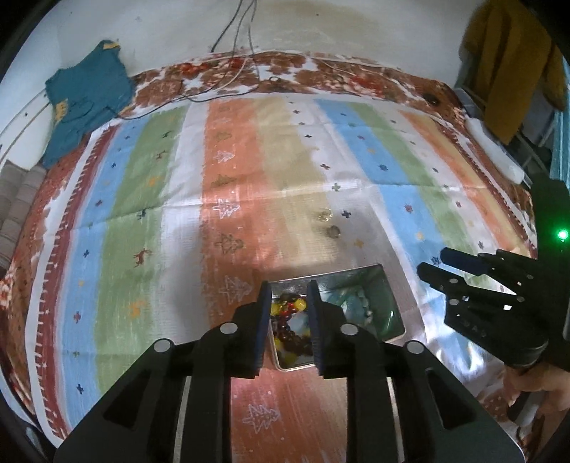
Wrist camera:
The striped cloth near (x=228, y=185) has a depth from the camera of 358 mm.
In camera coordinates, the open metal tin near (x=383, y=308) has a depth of 232 mm.
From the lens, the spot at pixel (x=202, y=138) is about 419 mm away.
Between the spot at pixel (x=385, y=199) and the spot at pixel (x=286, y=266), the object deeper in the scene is the spot at pixel (x=385, y=199).
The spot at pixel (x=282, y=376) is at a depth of 213 mm.
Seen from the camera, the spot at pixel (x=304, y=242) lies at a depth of 318 mm.
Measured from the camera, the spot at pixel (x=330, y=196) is 365 mm away.
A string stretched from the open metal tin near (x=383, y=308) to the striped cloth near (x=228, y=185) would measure 302 mm.
